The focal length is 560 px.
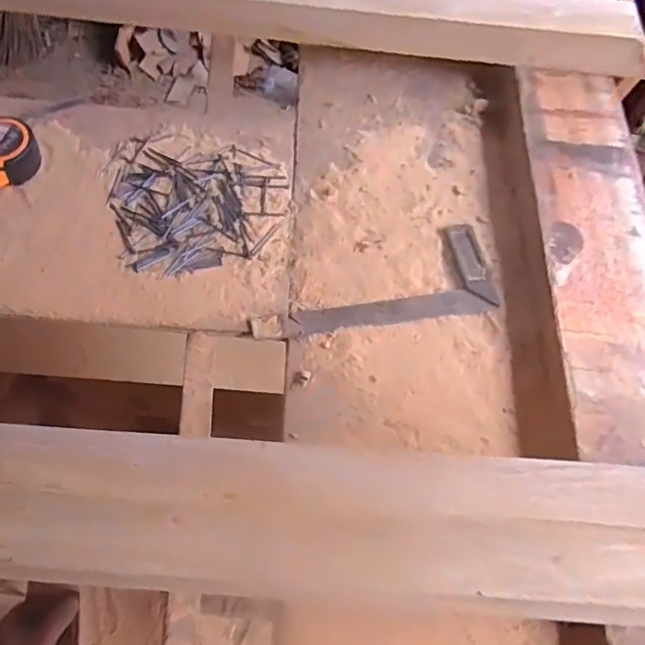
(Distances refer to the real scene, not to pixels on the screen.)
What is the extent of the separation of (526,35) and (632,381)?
0.423 metres

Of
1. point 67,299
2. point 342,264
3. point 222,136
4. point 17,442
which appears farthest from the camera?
point 222,136

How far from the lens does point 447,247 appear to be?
640mm

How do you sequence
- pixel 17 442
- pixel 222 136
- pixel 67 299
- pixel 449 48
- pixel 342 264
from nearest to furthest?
pixel 17 442 → pixel 67 299 → pixel 342 264 → pixel 222 136 → pixel 449 48

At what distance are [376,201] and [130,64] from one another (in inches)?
60.83

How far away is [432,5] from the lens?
74.0 centimetres

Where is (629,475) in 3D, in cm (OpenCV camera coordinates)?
(20.2, 10.7, 42.0)

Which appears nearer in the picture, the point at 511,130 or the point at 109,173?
the point at 109,173

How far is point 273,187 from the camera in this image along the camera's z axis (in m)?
0.652

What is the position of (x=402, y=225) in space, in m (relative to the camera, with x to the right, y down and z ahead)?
(0.079, -0.102, 0.647)

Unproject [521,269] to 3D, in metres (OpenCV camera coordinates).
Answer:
(0.192, -0.050, 0.622)

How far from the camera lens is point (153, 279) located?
567 mm

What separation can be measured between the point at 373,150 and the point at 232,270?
0.234 meters

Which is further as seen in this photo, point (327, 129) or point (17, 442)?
point (327, 129)

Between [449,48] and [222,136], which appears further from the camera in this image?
[449,48]

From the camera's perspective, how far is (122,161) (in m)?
0.632

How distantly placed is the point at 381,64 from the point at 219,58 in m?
0.209

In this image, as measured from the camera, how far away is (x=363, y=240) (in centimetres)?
62.9

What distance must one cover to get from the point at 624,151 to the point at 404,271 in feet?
0.948

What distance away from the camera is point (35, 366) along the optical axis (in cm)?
129.2

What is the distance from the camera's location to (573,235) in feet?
2.097

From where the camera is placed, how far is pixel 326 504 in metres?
0.394

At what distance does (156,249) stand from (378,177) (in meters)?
0.268
